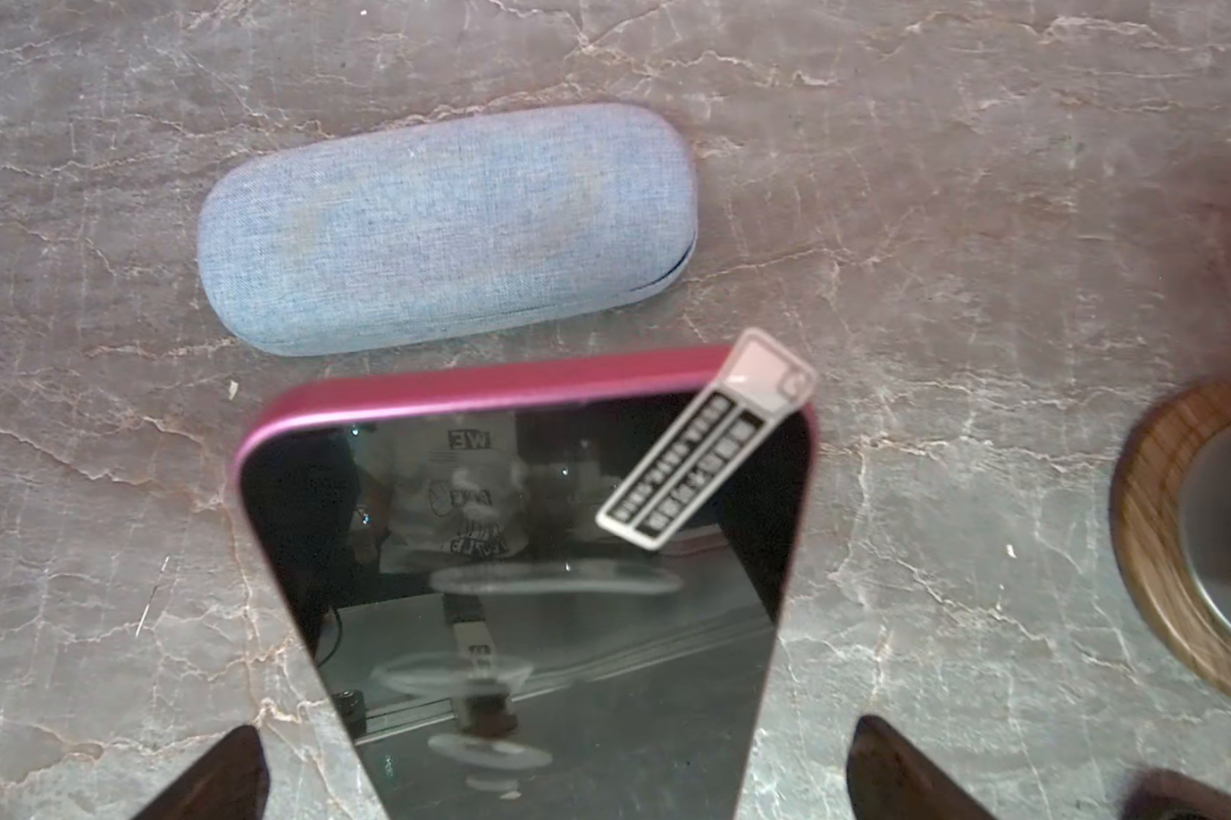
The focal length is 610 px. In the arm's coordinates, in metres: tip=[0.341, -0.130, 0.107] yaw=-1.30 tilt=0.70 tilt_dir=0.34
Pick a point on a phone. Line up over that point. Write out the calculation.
Phone: at (542, 665)
Where the gripper would land: (555, 742)
Error right in the picture ≈ -0.002 m
Error up in the picture ≈ 0.013 m
Picture right, in the arm's axes = (cos(yaw), sin(yaw)) = (cos(-1.30), sin(-1.30)) = (0.267, -0.964)
Picture up, in the arm's axes = (-sin(yaw), cos(yaw)) = (0.964, 0.267)
Move = error right * picture right + error up * picture up = -0.002 * (0.267, -0.964) + 0.013 * (0.964, 0.267) = (0.012, 0.005) m
New position = tip + move = (0.341, -0.130) + (0.012, 0.005) = (0.353, -0.125) m
Length of the move = sqrt(0.012^2 + 0.005^2) = 0.013 m
Lined up before moving (within 0.02 m)? 0.013 < 0.02, so yes
